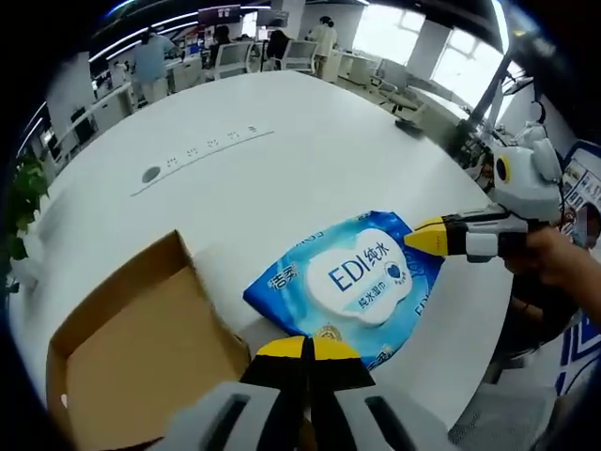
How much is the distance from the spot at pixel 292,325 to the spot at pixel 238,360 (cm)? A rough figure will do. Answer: About 9 cm.
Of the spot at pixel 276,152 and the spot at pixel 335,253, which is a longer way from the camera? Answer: The spot at pixel 276,152.
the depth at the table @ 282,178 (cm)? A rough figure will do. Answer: About 27 cm.
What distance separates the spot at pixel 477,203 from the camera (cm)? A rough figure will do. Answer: About 36 cm.
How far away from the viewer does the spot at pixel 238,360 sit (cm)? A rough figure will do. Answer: About 15 cm.
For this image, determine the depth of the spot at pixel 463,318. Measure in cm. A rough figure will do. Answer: About 20 cm.
